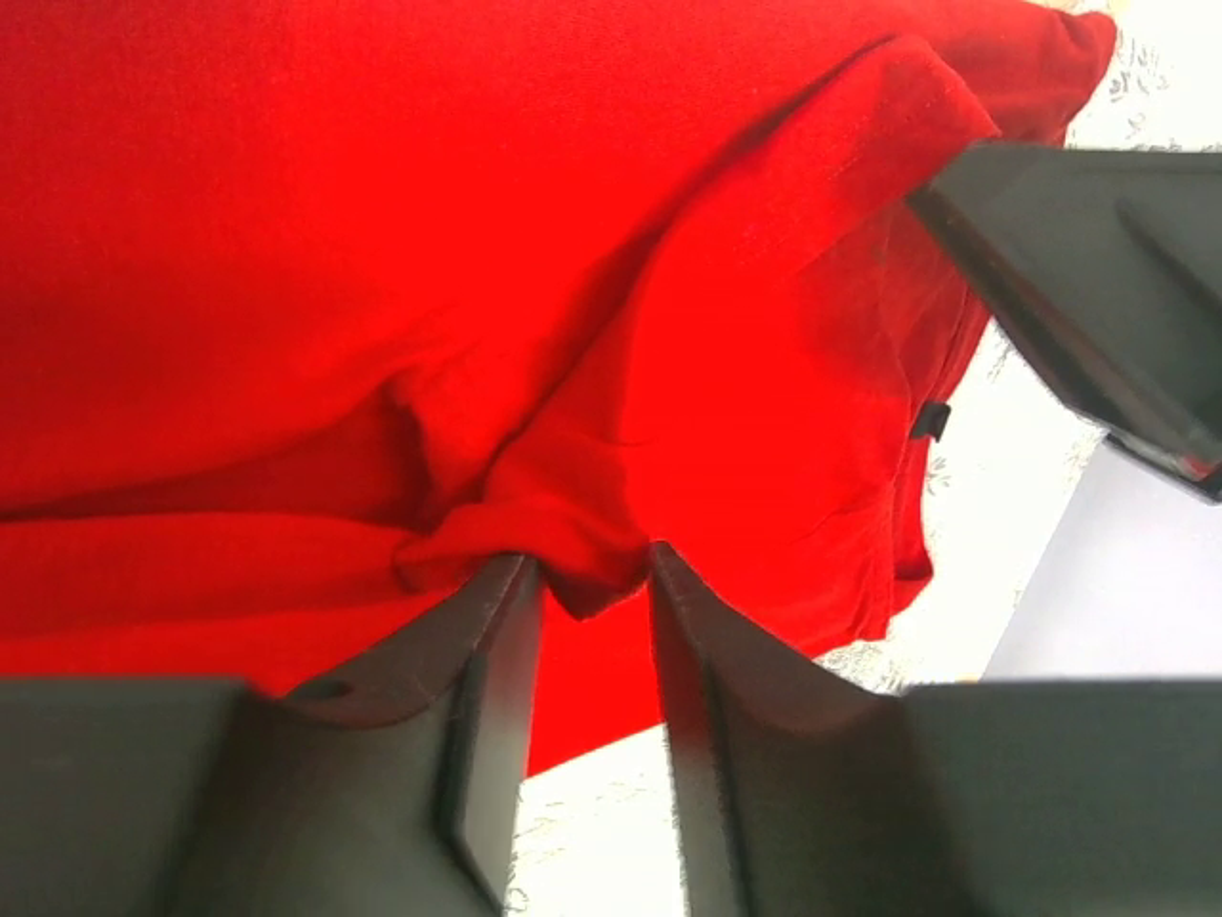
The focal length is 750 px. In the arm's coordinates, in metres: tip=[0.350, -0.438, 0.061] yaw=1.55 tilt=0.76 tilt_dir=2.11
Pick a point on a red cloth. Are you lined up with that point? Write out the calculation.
Red cloth: at (388, 295)
Where the gripper would land if it went straight down: (581, 550)
Gap right in the picture ≈ -0.022 m
Gap up in the picture ≈ 0.051 m
Picture right, in the arm's axes = (cos(yaw), sin(yaw)) = (cos(1.55), sin(1.55)) = (0.021, 1.000)
Picture up, in the arm's axes = (-sin(yaw), cos(yaw)) = (-1.000, 0.021)
Move = gap right * picture right + gap up * picture up = -0.022 * (0.021, 1.000) + 0.051 * (-1.000, 0.021) = (-0.051, -0.021) m
Goal = tip + move = (0.350, -0.438) + (-0.051, -0.021) = (0.299, -0.459) m
Distance to move = sqrt((-0.051)^2 + (-0.021)^2) = 0.055 m
Lined up (within 0.02 m)? 0.055 >= 0.02, so no
